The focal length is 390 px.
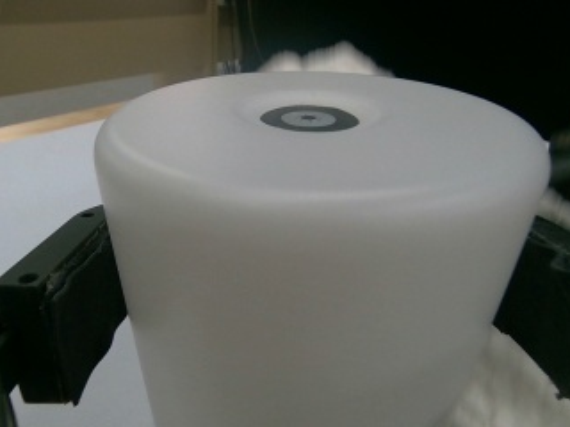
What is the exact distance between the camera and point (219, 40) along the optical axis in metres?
1.83

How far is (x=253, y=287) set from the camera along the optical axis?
0.05m

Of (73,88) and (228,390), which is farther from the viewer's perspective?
(73,88)

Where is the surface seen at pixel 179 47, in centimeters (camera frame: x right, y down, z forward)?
(-47.7, -75.0, 169.9)

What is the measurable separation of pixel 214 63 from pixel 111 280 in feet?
6.45

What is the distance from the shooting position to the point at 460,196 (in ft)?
0.17

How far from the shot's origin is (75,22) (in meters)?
1.36

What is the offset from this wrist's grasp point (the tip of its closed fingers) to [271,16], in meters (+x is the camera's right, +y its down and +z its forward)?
(-0.052, -0.713, 1.264)

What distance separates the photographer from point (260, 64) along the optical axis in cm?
150.9

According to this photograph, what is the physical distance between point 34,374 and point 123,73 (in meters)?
1.75

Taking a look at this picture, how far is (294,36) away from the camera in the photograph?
1331mm

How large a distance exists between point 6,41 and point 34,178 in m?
1.33

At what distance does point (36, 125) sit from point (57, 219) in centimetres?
21.5

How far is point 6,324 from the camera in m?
0.06

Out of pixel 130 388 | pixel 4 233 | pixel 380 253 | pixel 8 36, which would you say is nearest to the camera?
pixel 380 253

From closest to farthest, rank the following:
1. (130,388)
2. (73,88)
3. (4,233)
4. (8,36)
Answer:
1. (130,388)
2. (4,233)
3. (8,36)
4. (73,88)

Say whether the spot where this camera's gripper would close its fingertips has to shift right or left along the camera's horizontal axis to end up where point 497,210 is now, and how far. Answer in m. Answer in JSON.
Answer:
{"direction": "right", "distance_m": 0.025}

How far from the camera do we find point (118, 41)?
59.07 inches

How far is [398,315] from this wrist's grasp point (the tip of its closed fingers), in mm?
60

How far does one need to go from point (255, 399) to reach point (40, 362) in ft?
0.13

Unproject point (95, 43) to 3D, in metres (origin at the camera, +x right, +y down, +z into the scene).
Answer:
(-0.738, -0.662, 1.442)

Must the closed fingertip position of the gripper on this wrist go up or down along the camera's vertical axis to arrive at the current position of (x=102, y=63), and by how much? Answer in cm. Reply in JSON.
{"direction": "up", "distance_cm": 61.3}

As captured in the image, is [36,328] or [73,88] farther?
[73,88]

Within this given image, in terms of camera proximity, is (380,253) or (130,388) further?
(130,388)

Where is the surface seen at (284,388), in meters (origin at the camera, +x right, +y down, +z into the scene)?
(0.000, 0.028, 0.061)

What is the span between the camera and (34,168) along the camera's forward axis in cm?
30.5

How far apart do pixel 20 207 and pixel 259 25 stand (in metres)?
1.37
